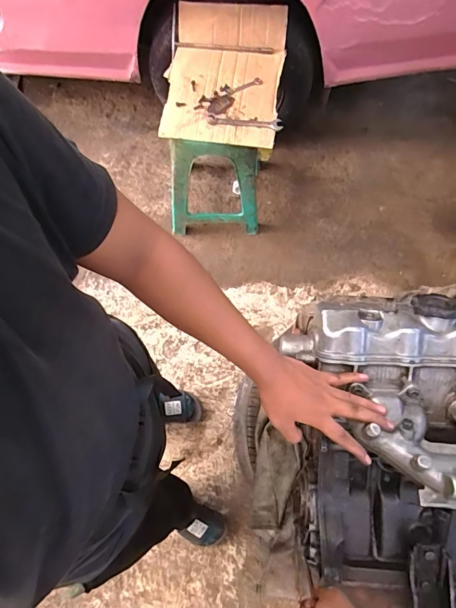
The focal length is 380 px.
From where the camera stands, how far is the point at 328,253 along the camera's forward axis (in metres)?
1.419

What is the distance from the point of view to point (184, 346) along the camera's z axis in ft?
4.448

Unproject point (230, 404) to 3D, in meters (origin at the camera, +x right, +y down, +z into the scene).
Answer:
(0.008, 0.345, 1.301)

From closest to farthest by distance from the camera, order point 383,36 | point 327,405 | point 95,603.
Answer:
1. point 327,405
2. point 383,36
3. point 95,603

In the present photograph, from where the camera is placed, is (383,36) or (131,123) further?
(131,123)

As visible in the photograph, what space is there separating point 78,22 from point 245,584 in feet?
5.857

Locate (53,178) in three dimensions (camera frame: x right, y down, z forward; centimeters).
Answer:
(-13.3, -9.5, 28.8)

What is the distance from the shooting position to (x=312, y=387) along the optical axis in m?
0.485

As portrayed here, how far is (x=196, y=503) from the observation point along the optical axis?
1.199 metres

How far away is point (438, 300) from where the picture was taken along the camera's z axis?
1.720 feet

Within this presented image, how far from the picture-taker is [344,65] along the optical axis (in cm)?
112.3

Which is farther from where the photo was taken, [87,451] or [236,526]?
[236,526]

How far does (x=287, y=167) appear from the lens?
1.510 m

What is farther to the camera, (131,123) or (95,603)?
(131,123)

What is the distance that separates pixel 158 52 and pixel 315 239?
818 mm

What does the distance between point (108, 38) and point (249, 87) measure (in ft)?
1.605

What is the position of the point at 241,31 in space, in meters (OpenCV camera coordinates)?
(0.038, -0.772, 1.070)

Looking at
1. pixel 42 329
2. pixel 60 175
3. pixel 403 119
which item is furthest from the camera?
pixel 403 119

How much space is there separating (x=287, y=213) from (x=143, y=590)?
136.7 cm

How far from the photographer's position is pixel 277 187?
4.912ft

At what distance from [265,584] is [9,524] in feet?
2.088

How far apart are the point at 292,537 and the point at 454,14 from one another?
50.84 inches

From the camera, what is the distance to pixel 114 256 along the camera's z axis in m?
0.381
